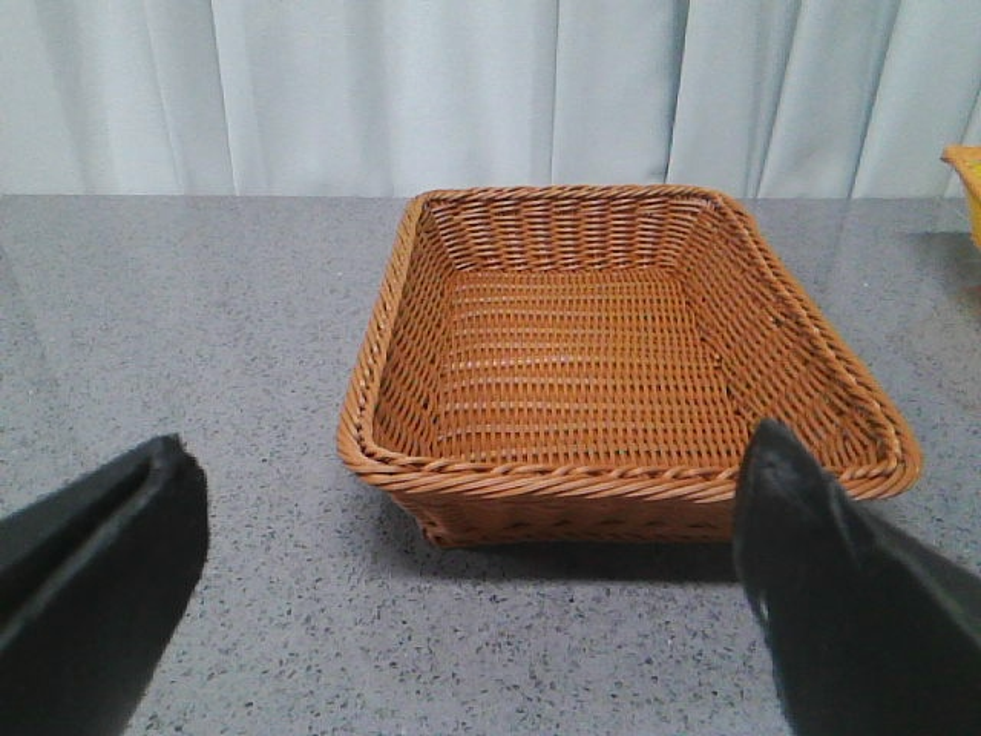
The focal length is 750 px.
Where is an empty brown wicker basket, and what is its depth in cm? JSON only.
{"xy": [613, 476], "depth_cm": 29.2}
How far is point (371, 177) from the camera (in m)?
0.756
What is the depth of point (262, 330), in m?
0.524
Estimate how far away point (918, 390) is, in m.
0.458
